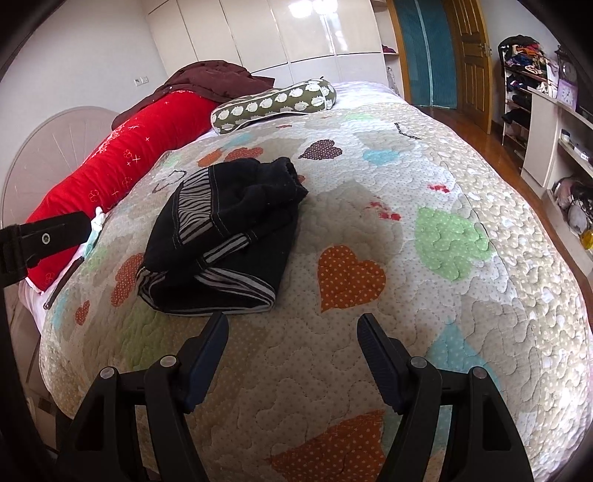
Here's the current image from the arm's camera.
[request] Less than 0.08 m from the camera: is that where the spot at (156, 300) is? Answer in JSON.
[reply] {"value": false}
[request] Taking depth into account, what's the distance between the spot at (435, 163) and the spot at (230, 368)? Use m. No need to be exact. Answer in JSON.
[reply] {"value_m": 0.32}
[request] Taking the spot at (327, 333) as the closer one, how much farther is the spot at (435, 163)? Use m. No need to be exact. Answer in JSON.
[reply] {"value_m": 0.09}
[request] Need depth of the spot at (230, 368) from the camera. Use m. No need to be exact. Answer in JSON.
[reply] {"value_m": 0.14}
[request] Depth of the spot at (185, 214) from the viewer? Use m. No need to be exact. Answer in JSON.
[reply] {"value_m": 0.19}
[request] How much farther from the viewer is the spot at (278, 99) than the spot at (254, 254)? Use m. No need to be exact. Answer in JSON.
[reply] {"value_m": 0.37}
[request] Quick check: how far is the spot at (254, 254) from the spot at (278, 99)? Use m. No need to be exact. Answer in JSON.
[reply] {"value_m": 0.59}
